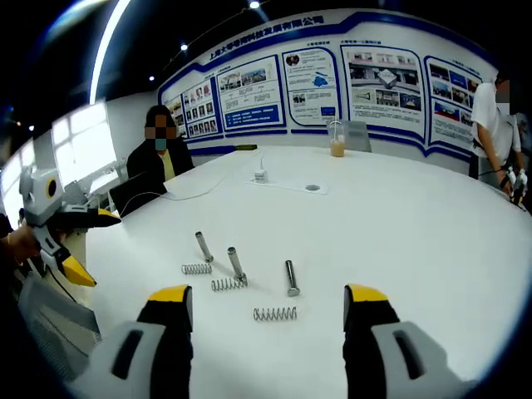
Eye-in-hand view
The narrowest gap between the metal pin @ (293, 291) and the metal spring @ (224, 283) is 6 cm.
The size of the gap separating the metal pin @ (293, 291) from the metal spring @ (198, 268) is 12 cm.
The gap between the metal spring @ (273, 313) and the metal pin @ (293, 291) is 2 cm.
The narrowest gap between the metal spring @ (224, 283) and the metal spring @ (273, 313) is 5 cm.
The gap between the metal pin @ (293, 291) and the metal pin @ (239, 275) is 6 cm.
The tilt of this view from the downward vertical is 63 deg.
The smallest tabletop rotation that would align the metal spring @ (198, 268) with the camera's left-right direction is 2 deg.
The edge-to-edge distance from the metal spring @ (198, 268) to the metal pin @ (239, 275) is 5 cm.
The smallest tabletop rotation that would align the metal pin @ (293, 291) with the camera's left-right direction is 90 deg.
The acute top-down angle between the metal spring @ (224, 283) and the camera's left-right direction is 7 deg.
